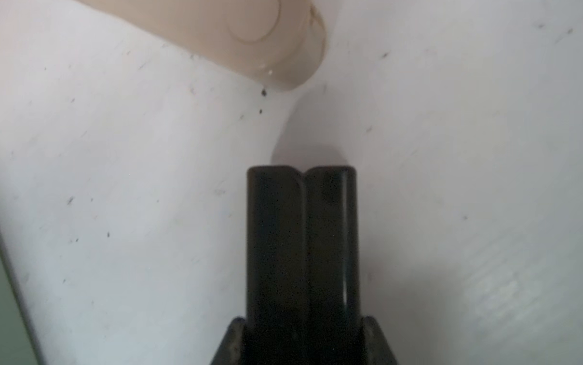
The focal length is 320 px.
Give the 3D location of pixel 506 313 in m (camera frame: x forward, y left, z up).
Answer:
(0.096, -0.063, -0.035)

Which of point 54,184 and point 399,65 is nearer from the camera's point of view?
point 399,65

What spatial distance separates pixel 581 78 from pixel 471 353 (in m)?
0.08

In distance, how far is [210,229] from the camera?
120 mm

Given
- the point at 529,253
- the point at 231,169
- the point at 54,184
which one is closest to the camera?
the point at 529,253

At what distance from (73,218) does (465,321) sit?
0.15 m

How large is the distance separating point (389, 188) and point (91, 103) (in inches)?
4.73

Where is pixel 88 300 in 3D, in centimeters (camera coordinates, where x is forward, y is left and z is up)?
(13.5, 7.9, -4.2)

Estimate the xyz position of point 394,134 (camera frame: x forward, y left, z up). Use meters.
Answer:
(0.102, -0.033, 0.015)

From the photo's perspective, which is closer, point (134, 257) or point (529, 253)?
point (529, 253)

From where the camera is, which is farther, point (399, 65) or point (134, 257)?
point (134, 257)

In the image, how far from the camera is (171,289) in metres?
0.12

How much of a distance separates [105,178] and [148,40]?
0.175ft

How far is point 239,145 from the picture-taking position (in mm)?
116

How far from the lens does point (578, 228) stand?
0.09 meters

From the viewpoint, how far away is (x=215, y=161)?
0.12m

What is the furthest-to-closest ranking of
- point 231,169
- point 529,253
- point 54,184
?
point 54,184 → point 231,169 → point 529,253

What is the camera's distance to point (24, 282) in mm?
144

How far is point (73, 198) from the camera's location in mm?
136

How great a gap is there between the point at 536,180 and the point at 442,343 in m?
0.05

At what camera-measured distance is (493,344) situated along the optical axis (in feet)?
0.32

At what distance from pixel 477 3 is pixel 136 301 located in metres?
0.15

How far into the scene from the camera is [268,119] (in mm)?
113
